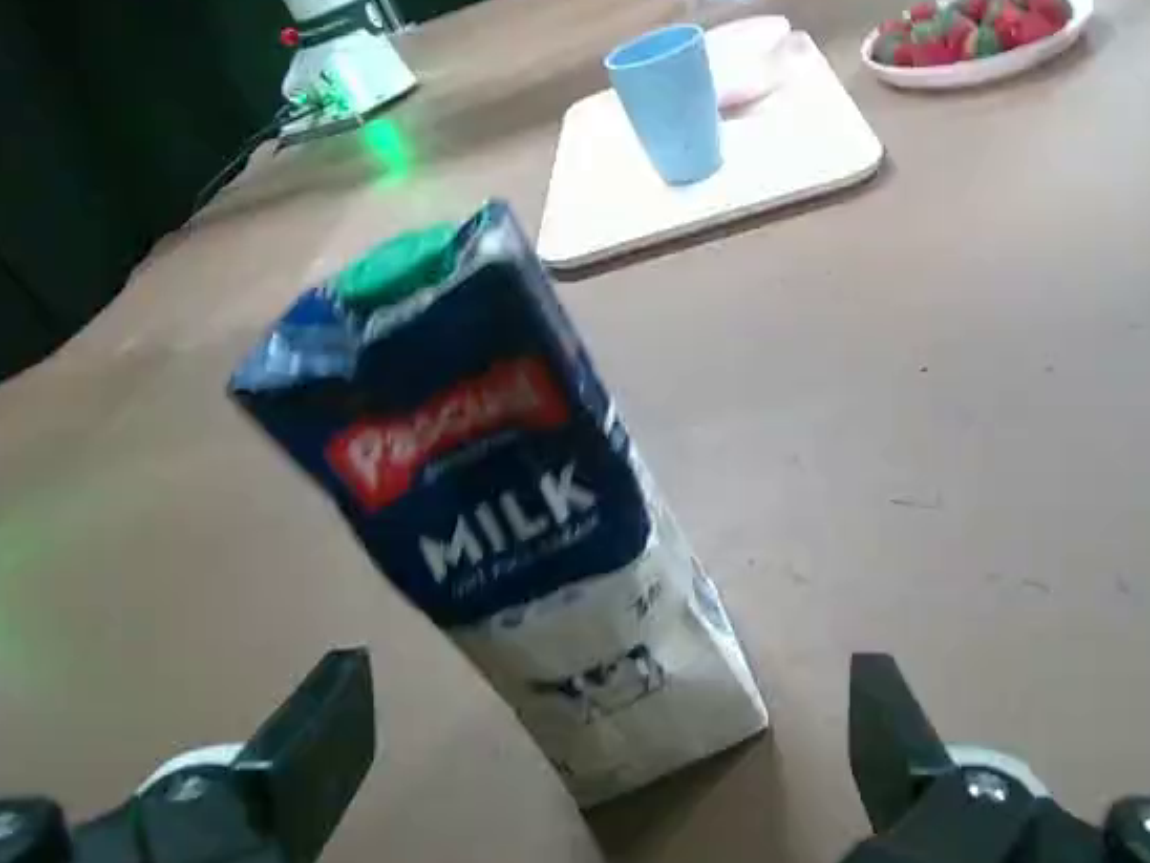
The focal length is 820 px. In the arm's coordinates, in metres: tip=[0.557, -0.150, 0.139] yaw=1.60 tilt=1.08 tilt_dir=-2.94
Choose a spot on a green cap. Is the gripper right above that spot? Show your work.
Green cap: at (414, 261)
Spot straight below the gripper: below the image
Gap right in the image ≈ -0.035 m
Gap up in the image ≈ 0.079 m
Image right, in the arm's axes = (cos(yaw), sin(yaw)) = (cos(1.60), sin(1.60)) = (-0.029, 1.000)
Image up, in the arm's axes = (-sin(yaw), cos(yaw)) = (-1.000, -0.029)
Move = gap right × image right + gap up × image up = -0.035 × (-0.029, 1.000) + 0.079 × (-1.000, -0.029) = (-0.078, -0.037) m
Target = tip + move = (0.557, -0.150) + (-0.078, -0.037) = (0.479, -0.187) m
Length of the move = √((-0.078)² + (-0.037)²) = 0.086 m
Lined up (within 0.02 m)? 0.086 ≥ 0.02, so no
